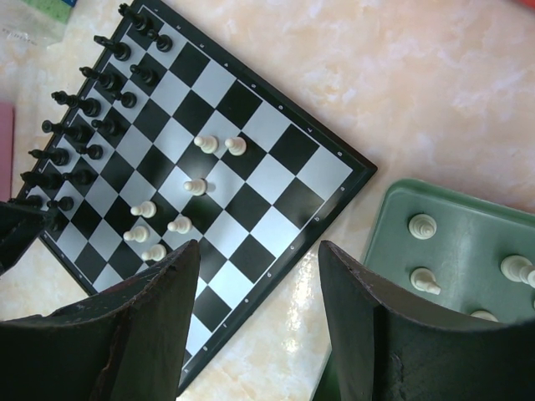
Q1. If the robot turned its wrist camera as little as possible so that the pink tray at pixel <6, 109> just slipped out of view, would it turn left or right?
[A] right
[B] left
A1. [A]

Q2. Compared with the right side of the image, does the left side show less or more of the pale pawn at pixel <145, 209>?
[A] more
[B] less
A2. [A]

